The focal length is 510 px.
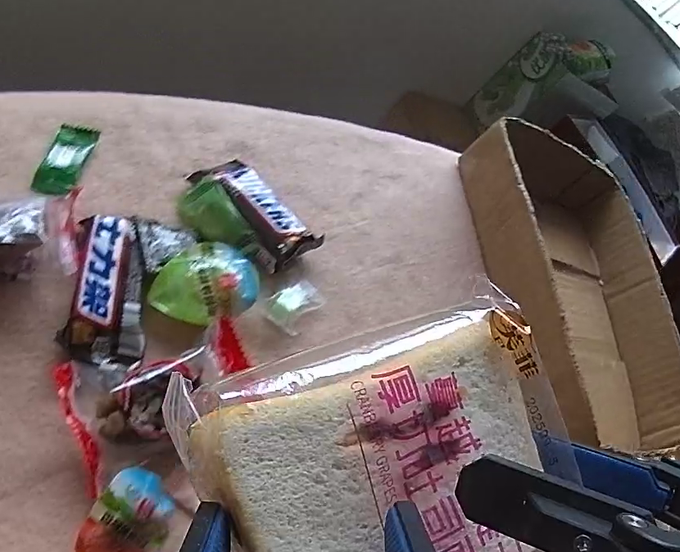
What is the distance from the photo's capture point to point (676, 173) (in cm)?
105.2

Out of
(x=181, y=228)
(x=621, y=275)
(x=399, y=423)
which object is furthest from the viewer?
(x=621, y=275)

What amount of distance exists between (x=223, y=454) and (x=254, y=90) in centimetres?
83.1

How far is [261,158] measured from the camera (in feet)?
1.006

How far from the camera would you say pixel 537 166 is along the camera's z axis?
41.7 cm

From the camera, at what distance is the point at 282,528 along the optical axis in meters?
0.104

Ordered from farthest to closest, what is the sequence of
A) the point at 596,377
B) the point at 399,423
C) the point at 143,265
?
the point at 596,377 > the point at 143,265 > the point at 399,423

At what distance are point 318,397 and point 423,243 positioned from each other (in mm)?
234

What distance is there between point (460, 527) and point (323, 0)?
0.763 m

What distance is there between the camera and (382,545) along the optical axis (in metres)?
0.113

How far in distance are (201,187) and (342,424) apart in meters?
0.179

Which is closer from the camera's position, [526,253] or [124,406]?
[124,406]

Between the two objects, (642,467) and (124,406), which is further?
(124,406)

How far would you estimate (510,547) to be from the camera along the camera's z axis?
0.430 feet

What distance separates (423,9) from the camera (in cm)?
75.2

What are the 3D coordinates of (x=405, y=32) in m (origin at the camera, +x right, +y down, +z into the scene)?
(0.114, -0.425, 0.794)

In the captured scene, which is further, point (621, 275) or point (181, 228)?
point (621, 275)

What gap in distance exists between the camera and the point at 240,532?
0.342ft

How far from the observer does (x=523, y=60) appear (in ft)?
2.834

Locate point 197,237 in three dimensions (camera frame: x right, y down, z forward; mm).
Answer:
(-72, -21, 251)

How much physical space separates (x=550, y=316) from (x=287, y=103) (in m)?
0.732

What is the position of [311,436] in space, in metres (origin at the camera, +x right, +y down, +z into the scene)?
(-0.007, 0.038, 0.116)

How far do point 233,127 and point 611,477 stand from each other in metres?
0.280
